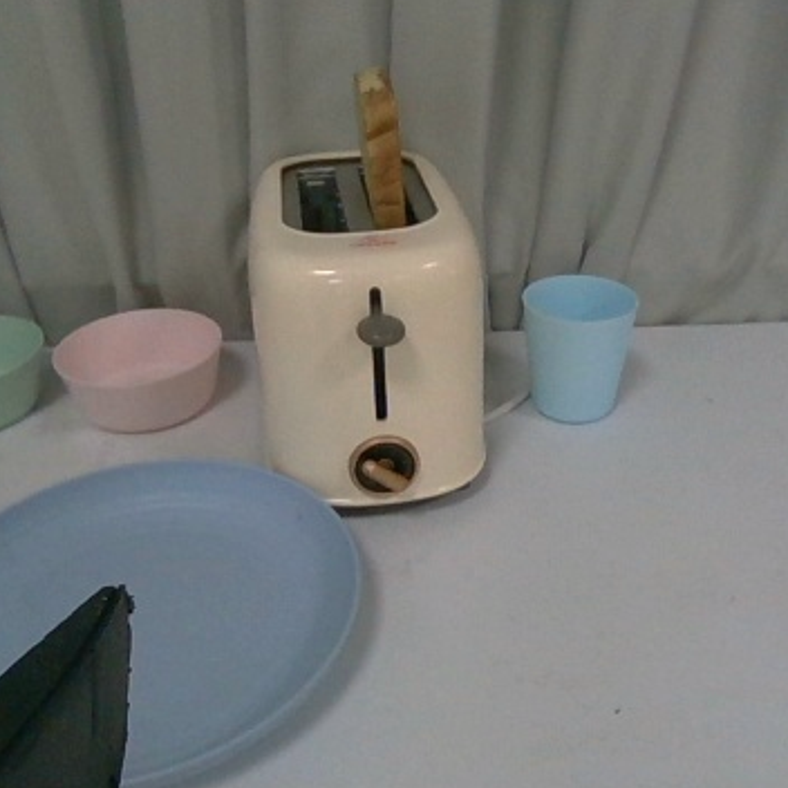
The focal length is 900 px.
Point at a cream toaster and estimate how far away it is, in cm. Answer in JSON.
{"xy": [368, 314], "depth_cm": 46.6}
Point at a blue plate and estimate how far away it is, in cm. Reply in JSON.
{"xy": [238, 569], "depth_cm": 48.9}
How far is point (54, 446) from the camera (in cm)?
60.9
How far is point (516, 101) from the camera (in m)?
0.62
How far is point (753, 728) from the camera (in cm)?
39.9
